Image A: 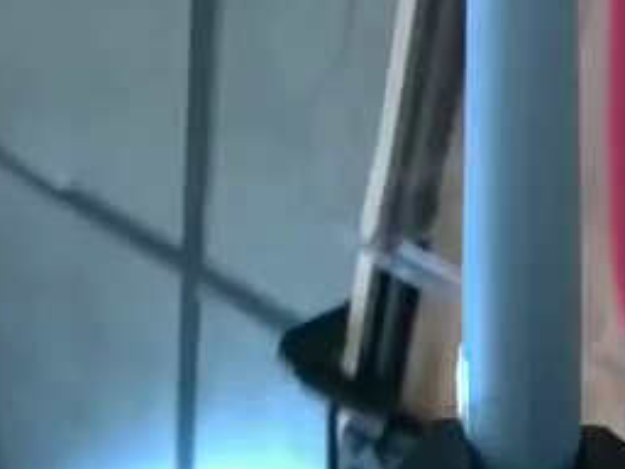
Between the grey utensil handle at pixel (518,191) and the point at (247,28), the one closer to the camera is the grey utensil handle at pixel (518,191).
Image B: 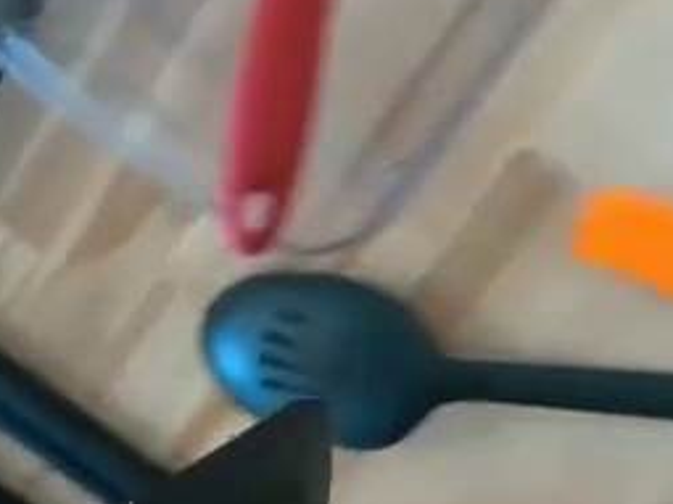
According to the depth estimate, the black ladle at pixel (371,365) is 0.3 metres from the camera.
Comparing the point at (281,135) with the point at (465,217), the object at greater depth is the point at (465,217).
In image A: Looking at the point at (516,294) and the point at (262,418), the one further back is the point at (262,418).
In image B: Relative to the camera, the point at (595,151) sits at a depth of 0.3 metres.
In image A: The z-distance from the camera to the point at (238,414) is 2.0 metres.
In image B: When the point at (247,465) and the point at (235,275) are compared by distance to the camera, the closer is the point at (247,465).
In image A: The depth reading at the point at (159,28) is 1.8 metres.
